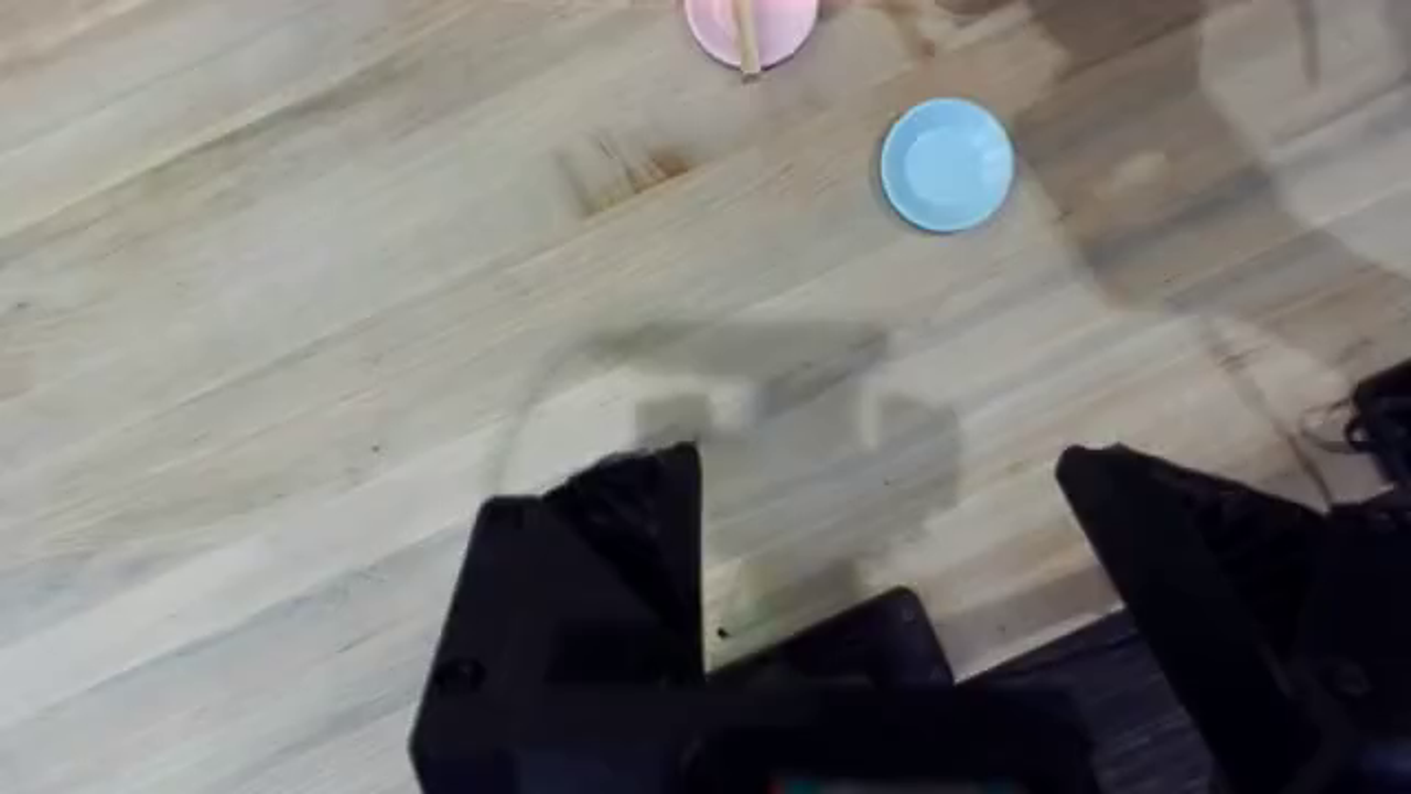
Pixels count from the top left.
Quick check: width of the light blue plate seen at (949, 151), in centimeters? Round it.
8 centimeters
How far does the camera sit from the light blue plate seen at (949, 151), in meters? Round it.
0.49 meters
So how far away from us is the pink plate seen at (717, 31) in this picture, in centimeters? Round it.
48 centimeters
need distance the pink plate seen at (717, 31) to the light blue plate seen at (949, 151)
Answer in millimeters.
157 millimeters
